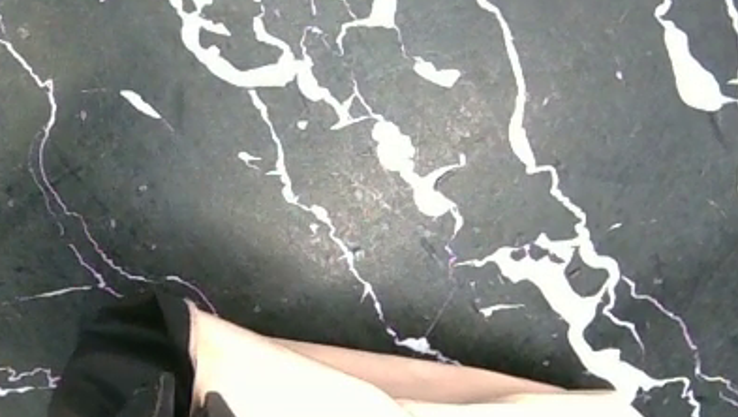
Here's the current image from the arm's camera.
1. Is it more than 0.5 metres from the camera to the point at 515,151? Format: JSON
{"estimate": false}
2. Can you tell if the point at 154,162 is closer to the camera than the point at 615,177? Format: JSON
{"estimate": true}
3. So how far away from us is the point at 269,262 in this picture? Answer in metres. Format: JSON
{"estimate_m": 0.198}
4. Report the point-to-point distance between the point at 615,177 and the point at 154,162. Answer in metres. Format: JSON
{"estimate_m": 0.114}
5. Give the depth of the point at 104,369 relative to the camera. Answer in metres. Format: JSON
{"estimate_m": 0.188}
6. Give the depth of the point at 76,231 relative to the camera. Answer in metres. Format: JSON
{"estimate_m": 0.183}
